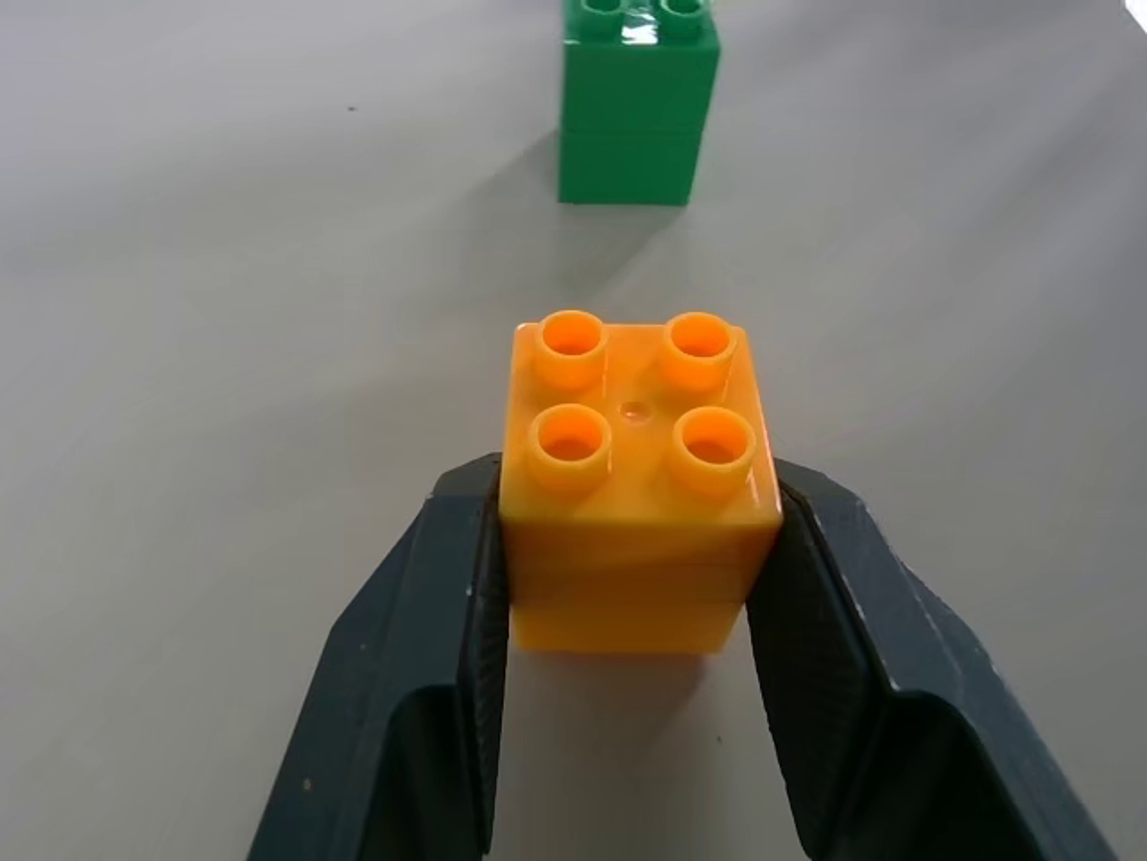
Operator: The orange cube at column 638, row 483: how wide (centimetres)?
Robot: Probably around 3.1 cm.
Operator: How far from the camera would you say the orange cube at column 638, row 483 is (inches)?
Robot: Roughly 3.1 in.
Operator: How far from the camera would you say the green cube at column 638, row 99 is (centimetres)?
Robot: Depth: 15.6 cm.
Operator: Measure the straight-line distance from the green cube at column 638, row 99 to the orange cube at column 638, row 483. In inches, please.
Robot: Somewhere around 4.3 in.
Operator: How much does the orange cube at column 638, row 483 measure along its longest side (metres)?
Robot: It measures roughly 0.044 m.
